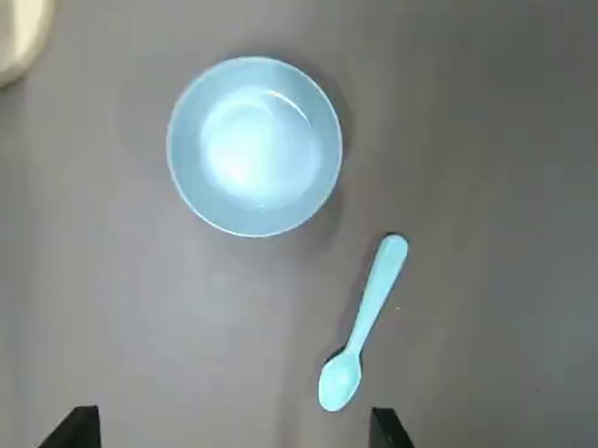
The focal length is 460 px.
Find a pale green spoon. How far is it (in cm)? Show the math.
Position in the image: (339, 375)
Opposite edges: (328, 410), (393, 235)
Apparent span = sqrt((393 - 328)^2 + (410 - 235)^2) = 187 px
Physical span ≈ 16.3 cm
Depth = focal length * physical span / apparent span = 460 * 16.3 / 187 = 40.1 cm
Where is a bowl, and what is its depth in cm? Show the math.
Position in the image: (253, 129)
Opposite edges: (254, 57), (254, 236)
Apparent span = 236 - 57 = 179 px
Physical span ≈ 12.2 cm
Depth = focal length * physical span / apparent span = 460 * 12.2 / 179 = 31.4 cm
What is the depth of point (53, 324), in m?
0.415
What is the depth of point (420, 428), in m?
0.405
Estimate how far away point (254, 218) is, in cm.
35.0
